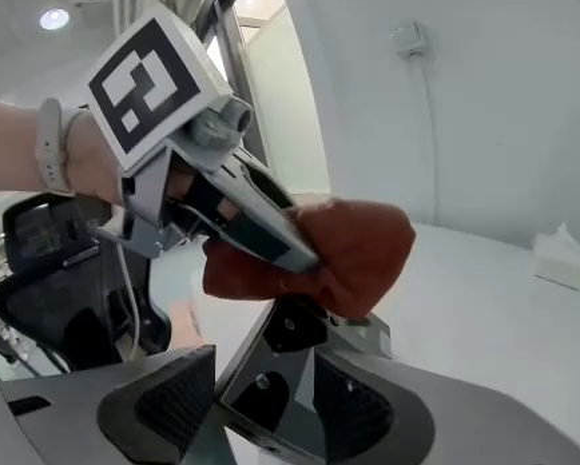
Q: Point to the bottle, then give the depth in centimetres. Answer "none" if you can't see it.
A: none
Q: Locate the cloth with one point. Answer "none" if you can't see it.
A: (x=357, y=250)
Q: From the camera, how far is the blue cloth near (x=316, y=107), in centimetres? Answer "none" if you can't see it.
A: none
